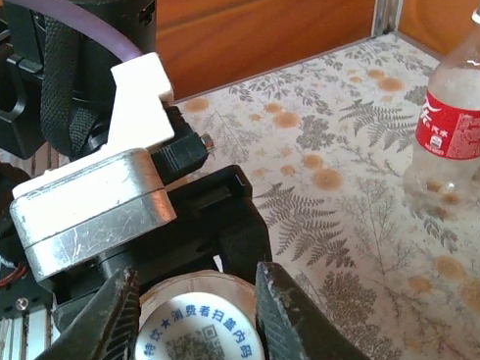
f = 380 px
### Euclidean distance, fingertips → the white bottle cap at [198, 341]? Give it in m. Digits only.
0.021

